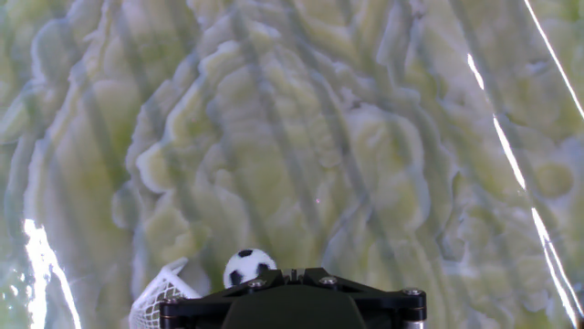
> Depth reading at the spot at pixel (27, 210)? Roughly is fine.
The depth of the spot at pixel (27, 210) is 0.29 meters.
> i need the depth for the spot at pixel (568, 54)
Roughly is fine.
The spot at pixel (568, 54) appears at a camera distance of 0.31 meters.
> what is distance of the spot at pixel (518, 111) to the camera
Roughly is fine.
From where the picture was taken, the spot at pixel (518, 111) is about 0.30 meters away.
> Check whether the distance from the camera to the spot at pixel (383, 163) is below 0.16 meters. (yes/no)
No.
